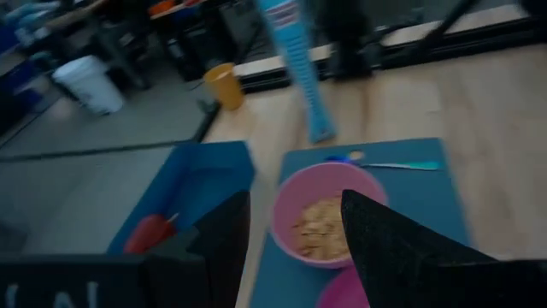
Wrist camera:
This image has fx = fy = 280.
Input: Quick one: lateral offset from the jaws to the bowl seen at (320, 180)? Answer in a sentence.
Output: Seen from the wrist camera, the bowl seen at (320, 180) is offset from the fingertips by 2.2 inches right.
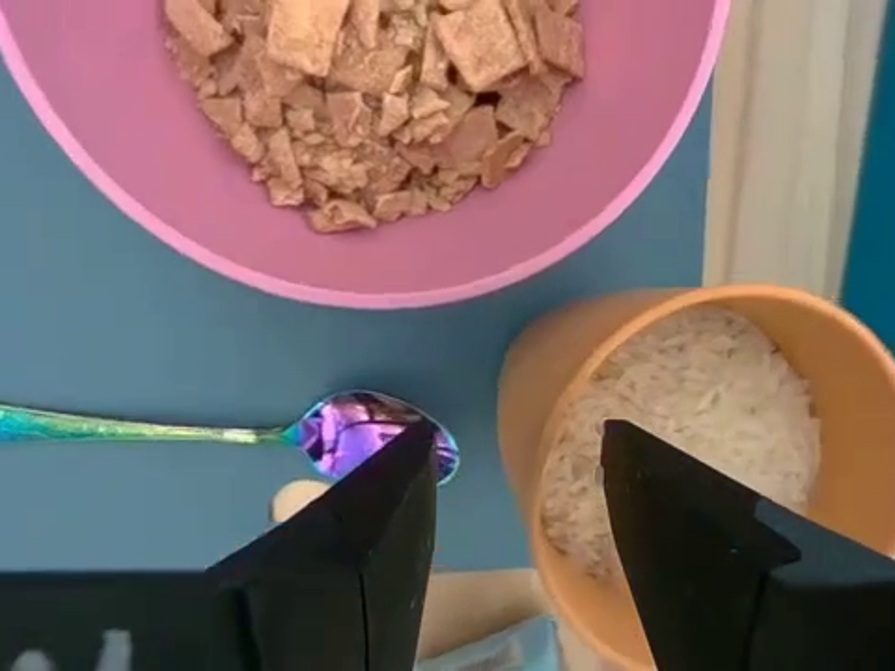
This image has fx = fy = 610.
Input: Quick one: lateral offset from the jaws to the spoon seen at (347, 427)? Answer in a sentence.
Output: Seen from the wrist camera, the spoon seen at (347, 427) is offset from the fingertips by 2.0 inches left.
